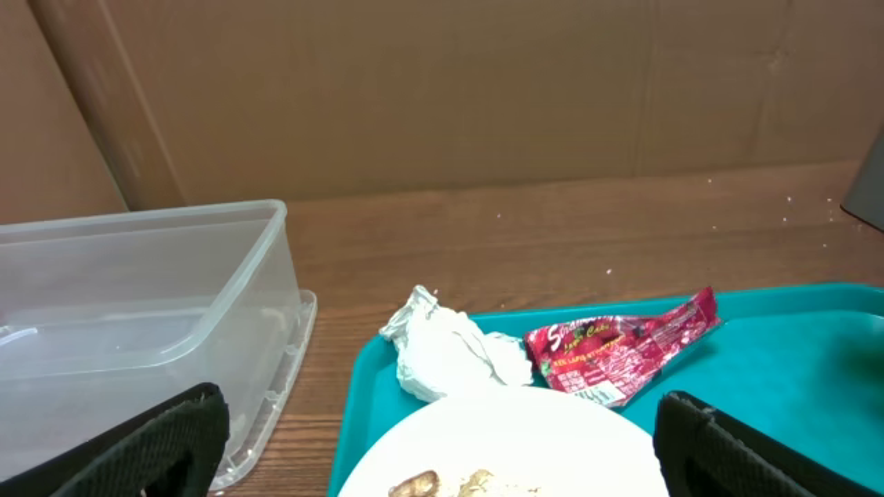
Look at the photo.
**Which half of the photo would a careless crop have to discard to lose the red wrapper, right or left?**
right

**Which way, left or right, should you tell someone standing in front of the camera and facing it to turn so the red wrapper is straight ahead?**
left

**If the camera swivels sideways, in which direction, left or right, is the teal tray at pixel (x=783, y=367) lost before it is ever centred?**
left

